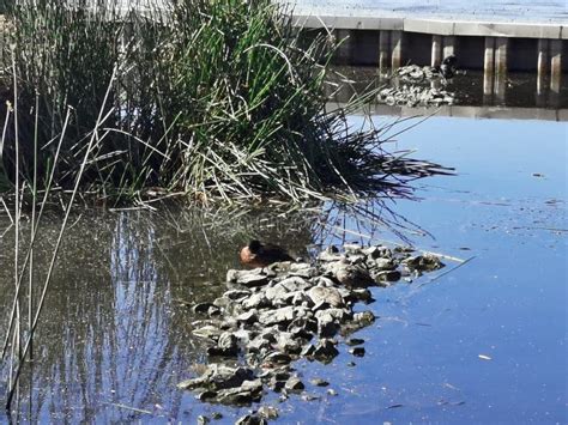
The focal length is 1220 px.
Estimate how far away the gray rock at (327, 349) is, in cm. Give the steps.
Edge pixels: (312, 352), (338, 352)
Real size ≈ 11.4 cm
Size in pixels = 338 − 312 = 26 px
Distance = focal length × real size ÷ size in pixels = 1220 × 11.4 ÷ 26 = 534.9 cm
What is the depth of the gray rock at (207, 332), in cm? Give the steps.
Edge pixels: (191, 330), (221, 333)
Real size ≈ 13.8 cm
Size in pixels = √((221 − 191)² + (333 − 330)²) = 30 px
Distance = focal length × real size ÷ size in pixels = 1220 × 13.8 ÷ 30 = 561.2 cm
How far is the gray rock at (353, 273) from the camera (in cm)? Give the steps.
Edge pixels: (327, 270), (374, 280)
Real size ≈ 25.0 cm
Size in pixels = √((374 − 327)² + (280 − 270)²) = 48 px
Distance = focal length × real size ÷ size in pixels = 1220 × 25.0 ÷ 48 = 635.4 cm
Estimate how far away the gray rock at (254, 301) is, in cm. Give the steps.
Edge pixels: (242, 308), (269, 301)
Real size ≈ 13.7 cm
Size in pixels = √((269 − 242)² + (308 − 301)²) = 28 px
Distance = focal length × real size ÷ size in pixels = 1220 × 13.7 ÷ 28 = 596.9 cm
